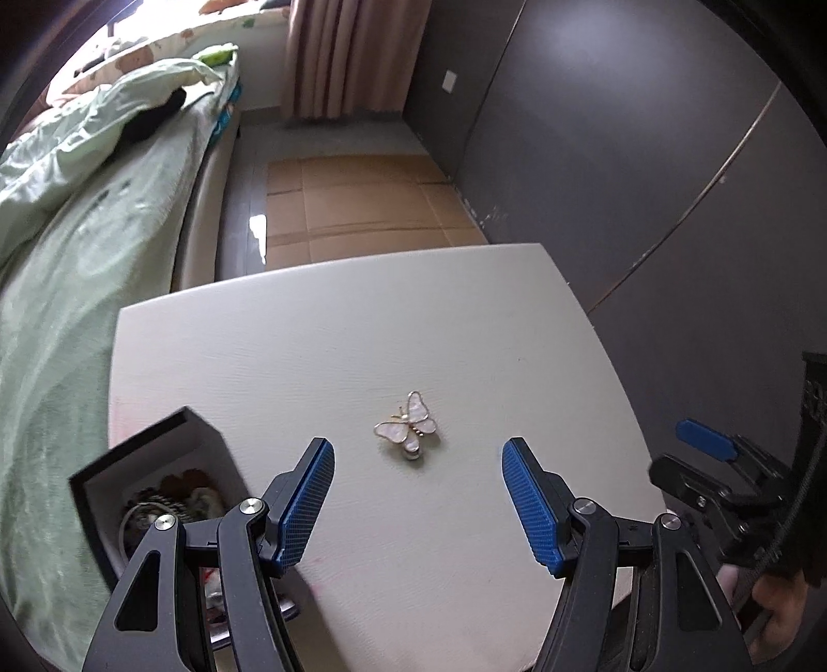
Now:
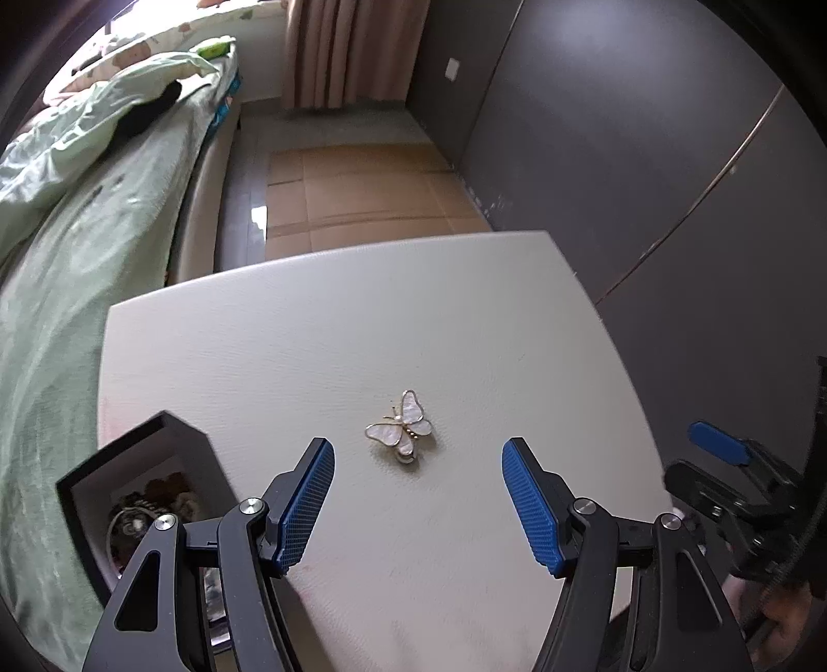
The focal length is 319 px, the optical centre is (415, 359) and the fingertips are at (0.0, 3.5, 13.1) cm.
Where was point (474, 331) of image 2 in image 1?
[474, 336]
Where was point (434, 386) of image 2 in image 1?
[438, 387]
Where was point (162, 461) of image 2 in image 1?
[178, 457]
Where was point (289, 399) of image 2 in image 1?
[301, 400]
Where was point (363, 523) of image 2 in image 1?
[371, 517]
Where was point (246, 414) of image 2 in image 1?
[259, 413]
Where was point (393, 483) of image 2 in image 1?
[400, 478]
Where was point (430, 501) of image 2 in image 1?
[435, 495]
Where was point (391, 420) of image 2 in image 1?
[398, 419]
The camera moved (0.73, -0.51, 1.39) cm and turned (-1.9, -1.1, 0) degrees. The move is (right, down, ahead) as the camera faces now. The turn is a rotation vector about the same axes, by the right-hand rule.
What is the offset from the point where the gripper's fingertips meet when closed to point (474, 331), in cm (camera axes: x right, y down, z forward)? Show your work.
Same point in image 1: (474, 336)
Lens distortion: small
Corrected for the turn = (474, 336) rotated by (1.9, 1.1, 0) degrees = (481, 325)
Shift in x = 481 − 474 = 7 px, too small to triangulate
Estimated depth ≈ 23.4 cm
Right of the camera = (x − centre x) × depth / focal length = (474 − 415) × 23.4 / 319 = 4.3 cm
Down from the camera = (y − centre y) × depth / focal length = (331 − 359) × 23.4 / 319 = -2.1 cm
Offset = (right, down, depth) − fingertips = (4.3, -2.1, 23.4) − (0.0, 3.5, 13.1) = (4.3, -5.6, 10.3) cm
Is that point where the fingertips would close? no
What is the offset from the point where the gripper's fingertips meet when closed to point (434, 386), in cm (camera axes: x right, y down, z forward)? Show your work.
Same point in image 1: (438, 387)
Lens distortion: too large to triangulate
Estimated depth ≈ 21.1 cm
Right of the camera = (x − centre x) × depth / focal length = (434 − 415) × 21.1 / 319 = 1.3 cm
Down from the camera = (y − centre y) × depth / focal length = (386 − 359) × 21.1 / 319 = 1.8 cm
Offset = (right, down, depth) − fingertips = (1.3, 1.8, 21.1) − (0.0, 3.5, 13.1) = (1.3, -1.7, 8.0) cm
Is that point where the fingertips would close? no
